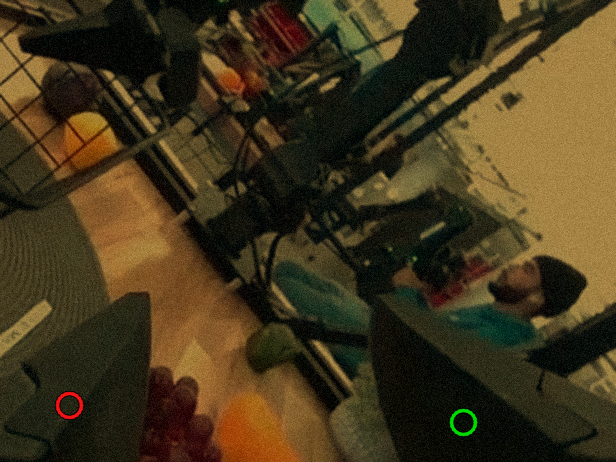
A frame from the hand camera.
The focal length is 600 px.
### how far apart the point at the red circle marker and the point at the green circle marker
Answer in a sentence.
Between the point at the red circle marker and the point at the green circle marker, the distance is 4.7 centimetres.

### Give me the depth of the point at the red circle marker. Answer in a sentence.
The depth at the point at the red circle marker is 6.2 centimetres.

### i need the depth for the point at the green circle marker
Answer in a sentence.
The image puts the point at the green circle marker at a depth of 7.8 centimetres.

